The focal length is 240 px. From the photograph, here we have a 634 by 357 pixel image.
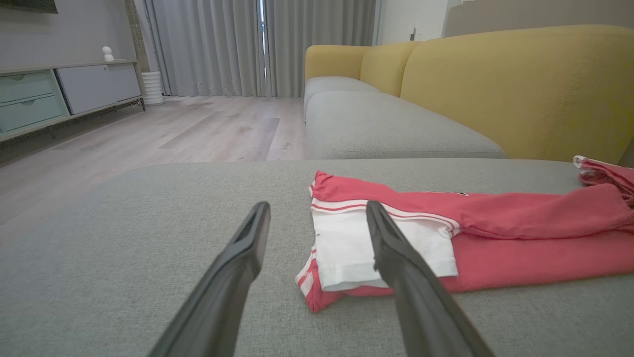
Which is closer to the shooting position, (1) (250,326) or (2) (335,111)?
(1) (250,326)

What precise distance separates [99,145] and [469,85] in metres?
2.177

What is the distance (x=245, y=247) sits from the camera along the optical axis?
0.253 feet

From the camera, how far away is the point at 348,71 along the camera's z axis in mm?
2581

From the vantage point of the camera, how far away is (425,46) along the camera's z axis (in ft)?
4.318

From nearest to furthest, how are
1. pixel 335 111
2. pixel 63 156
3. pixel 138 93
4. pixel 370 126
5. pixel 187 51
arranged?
pixel 370 126
pixel 335 111
pixel 63 156
pixel 138 93
pixel 187 51

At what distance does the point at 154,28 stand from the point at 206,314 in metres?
4.259

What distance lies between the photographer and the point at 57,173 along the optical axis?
1220 millimetres

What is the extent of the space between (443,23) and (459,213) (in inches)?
75.73

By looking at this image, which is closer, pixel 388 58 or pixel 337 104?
pixel 337 104

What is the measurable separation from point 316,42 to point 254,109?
1407mm

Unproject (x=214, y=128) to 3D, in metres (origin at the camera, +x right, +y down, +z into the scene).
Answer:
(-0.846, -0.495, 1.978)

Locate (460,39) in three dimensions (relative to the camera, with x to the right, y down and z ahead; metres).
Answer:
(0.626, -0.648, 1.024)

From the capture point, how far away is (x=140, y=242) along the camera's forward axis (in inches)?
9.79

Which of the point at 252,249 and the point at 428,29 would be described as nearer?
the point at 252,249

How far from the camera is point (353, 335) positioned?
0.175 m

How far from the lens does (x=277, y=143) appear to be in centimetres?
170.5

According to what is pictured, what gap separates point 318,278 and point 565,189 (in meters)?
0.437

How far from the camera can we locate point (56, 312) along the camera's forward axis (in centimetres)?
18.1

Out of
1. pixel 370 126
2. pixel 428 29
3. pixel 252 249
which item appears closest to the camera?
pixel 252 249

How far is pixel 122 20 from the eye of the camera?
2.521 meters

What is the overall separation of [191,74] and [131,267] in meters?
3.906

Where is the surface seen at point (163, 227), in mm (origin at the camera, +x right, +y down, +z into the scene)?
(-173, 44, 269)
